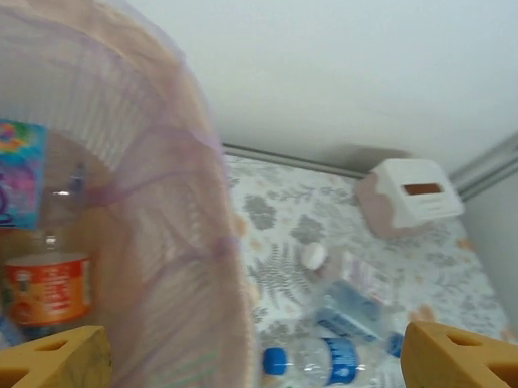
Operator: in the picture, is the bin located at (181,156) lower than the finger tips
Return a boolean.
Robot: False
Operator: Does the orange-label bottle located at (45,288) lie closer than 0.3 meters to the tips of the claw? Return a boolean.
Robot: True
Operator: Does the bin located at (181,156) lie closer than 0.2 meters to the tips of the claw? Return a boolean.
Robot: True
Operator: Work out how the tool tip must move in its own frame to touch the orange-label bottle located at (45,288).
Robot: Left: 0.143 meters, then down: 0.101 meters, then forward: 0.146 meters
